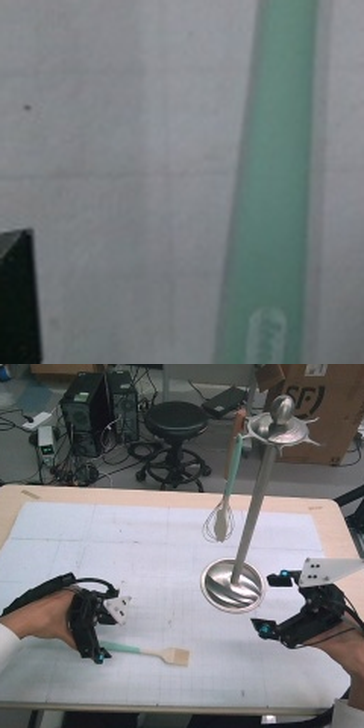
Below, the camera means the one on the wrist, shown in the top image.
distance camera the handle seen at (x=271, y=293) 12.2 centimeters
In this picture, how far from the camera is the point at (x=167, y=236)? 12.2 centimeters
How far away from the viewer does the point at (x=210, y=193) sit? 12.3 centimeters
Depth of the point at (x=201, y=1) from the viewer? 12.5 centimeters
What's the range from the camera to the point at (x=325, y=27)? 12.5 centimeters
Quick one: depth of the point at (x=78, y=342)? 12.1 centimeters
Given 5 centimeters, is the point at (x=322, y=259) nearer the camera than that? no
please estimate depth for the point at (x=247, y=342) 12.1 centimeters
